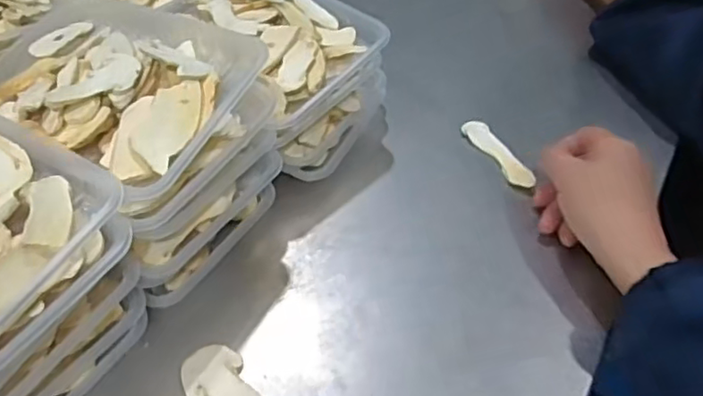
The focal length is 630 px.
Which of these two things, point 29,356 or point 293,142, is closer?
point 29,356

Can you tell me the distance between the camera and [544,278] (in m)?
0.479

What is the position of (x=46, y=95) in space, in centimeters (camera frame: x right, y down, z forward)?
(-19.4, -6.5, 37.8)

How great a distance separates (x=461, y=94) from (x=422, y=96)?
39 millimetres

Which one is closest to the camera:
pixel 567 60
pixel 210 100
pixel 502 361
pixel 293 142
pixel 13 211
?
pixel 13 211

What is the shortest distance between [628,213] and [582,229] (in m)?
0.031

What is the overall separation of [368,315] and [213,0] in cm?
28.9

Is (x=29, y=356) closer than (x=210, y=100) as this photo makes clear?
Yes

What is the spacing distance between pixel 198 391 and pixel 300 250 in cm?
12.8

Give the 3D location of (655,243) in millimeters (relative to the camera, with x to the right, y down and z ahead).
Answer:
(188, 28, 430)

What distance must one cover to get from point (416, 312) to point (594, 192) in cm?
14.3

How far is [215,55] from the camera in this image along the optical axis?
0.413m

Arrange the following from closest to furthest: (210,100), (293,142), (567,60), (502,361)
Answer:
(210,100), (502,361), (293,142), (567,60)

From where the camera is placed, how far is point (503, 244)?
0.497 m

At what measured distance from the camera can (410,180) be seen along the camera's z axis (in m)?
0.530

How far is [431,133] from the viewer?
0.566 meters

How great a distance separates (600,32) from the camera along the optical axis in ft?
2.104

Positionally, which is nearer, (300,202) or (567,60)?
(300,202)

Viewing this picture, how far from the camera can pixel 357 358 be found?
0.425m

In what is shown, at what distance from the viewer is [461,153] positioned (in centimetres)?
55.3

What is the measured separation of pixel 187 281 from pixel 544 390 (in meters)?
0.239

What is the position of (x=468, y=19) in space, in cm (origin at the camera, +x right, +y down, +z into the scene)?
(12.7, -20.0, 71.5)

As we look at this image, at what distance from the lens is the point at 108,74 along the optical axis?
14.79 inches
